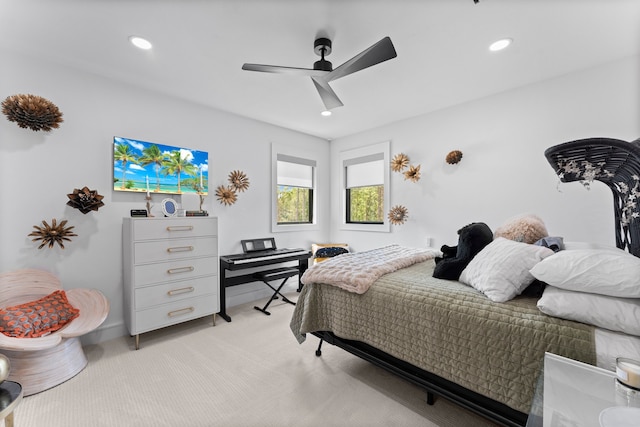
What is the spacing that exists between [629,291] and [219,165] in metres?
3.60

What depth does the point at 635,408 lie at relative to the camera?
73cm

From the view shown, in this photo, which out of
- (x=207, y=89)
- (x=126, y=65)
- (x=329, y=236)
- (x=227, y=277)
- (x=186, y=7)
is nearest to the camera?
(x=186, y=7)

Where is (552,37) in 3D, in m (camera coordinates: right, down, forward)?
(1.77, -1.34, 2.00)

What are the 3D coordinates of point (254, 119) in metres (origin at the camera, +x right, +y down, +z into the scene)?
(-0.93, -1.34, 3.74)

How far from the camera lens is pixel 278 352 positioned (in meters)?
2.36

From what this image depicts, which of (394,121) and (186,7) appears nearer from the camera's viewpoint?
(186,7)

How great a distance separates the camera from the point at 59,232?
7.66 feet

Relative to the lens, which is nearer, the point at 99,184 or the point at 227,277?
the point at 99,184

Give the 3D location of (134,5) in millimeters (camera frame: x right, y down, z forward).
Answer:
(-1186, -1330, 1680)

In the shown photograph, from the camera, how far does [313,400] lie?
1733mm

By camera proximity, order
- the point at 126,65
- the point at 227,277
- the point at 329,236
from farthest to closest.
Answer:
the point at 329,236
the point at 227,277
the point at 126,65

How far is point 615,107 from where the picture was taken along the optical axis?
234 cm

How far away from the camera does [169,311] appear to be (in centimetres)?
262

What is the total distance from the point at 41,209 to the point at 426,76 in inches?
147

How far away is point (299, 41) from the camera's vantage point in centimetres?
202

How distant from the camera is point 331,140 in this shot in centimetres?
480

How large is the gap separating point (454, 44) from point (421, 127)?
1.57m

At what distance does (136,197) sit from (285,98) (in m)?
1.95

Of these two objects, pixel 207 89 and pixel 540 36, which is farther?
pixel 207 89

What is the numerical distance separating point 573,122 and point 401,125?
1848mm

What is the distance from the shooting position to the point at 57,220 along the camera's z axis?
2.37 m

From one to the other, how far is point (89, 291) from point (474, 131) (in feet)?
14.3
